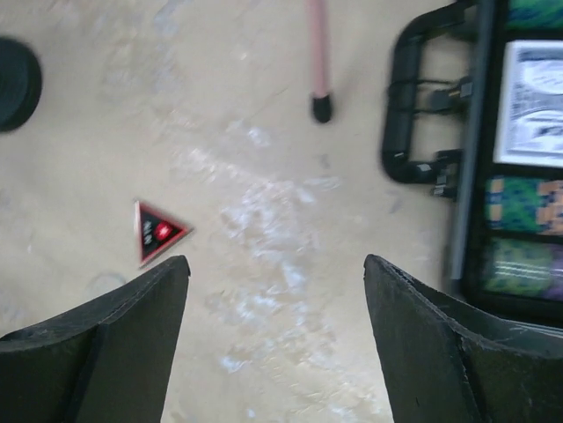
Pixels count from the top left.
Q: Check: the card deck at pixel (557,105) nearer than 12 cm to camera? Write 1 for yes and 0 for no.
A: 0
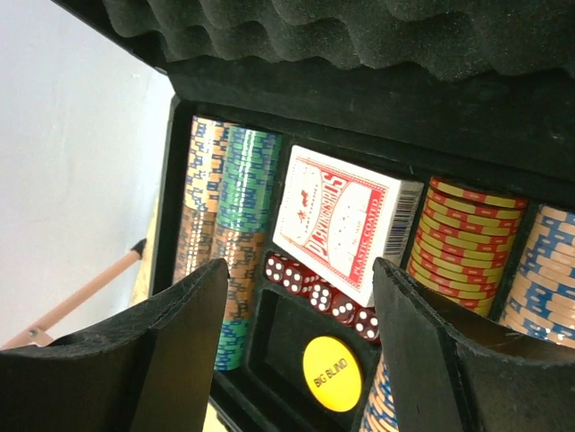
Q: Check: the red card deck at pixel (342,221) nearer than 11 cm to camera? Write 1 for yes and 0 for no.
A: 0
